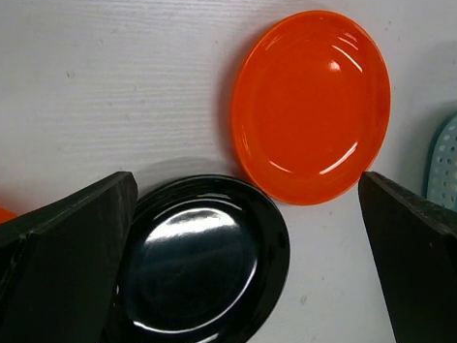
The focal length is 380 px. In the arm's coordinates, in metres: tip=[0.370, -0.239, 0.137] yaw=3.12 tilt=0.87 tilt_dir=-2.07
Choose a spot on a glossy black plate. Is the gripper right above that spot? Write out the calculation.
Glossy black plate: at (202, 273)
Going straight down, the gripper lands at: (164, 140)
Offset right in the image ≈ 0.023 m
Offset up in the image ≈ -0.101 m
Image right, in the arm's axes = (cos(yaw), sin(yaw)) = (cos(3.12), sin(3.12)) = (-1.000, 0.022)
Image up, in the arm's axes = (-sin(yaw), cos(yaw)) = (-0.022, -1.000)
Move = offset right × image right + offset up × image up = 0.023 × (-1.000, 0.022) + (-0.101) × (-0.022, -1.000) = (-0.021, 0.102) m
New position = tip + move = (0.370, -0.239) + (-0.021, 0.102) = (0.349, -0.137) m
Distance to move = √((-0.021)² + 0.102²) = 0.104 m
Lined up (within 0.02 m)? 0.104 ≥ 0.02, so no
